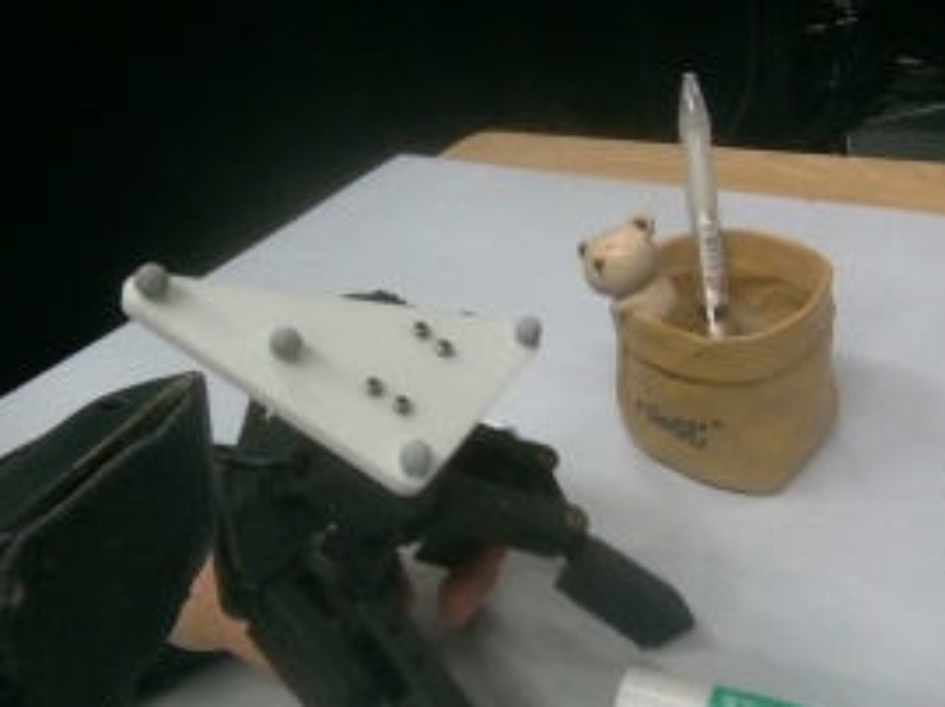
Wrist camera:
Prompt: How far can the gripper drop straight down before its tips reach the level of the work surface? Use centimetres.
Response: The tips are 15.9 centimetres up.

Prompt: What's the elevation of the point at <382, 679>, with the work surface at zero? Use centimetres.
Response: Its height is 7.1 centimetres.

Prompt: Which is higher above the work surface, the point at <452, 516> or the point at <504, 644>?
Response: It's the point at <452, 516>.

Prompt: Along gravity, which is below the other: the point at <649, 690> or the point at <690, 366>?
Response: It's the point at <649, 690>.

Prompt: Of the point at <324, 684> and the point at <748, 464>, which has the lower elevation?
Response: It's the point at <748, 464>.

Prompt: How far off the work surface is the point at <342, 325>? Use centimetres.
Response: Its height is 14.7 centimetres.

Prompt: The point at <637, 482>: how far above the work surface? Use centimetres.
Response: Its height is 0.0 centimetres.

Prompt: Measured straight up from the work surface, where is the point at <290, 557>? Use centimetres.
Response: Its height is 9.8 centimetres.

